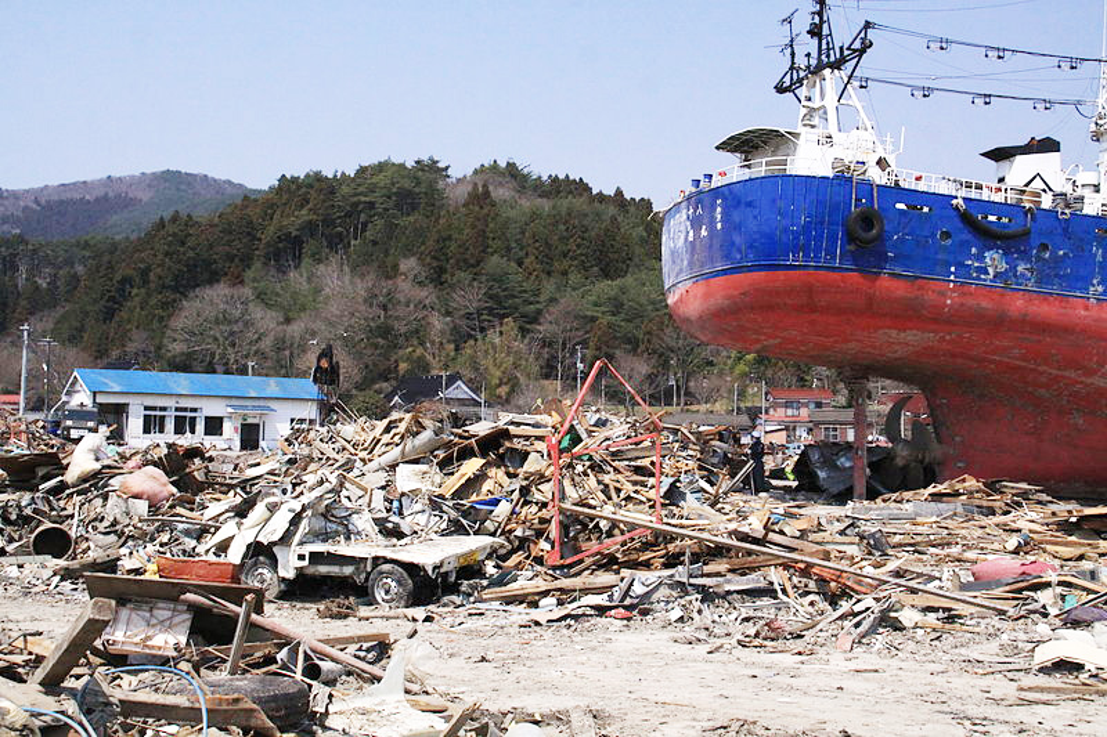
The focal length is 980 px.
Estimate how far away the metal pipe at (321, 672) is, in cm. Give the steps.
Edge pixels: (304, 666), (341, 678)
Physical size ≈ 27.5 cm
Size in the image = √((341 − 304)² + (678 − 666)²) = 39 px
Depth = focal length × physical size / size in the image = 980 × 27.5 / 39 = 691.0 cm
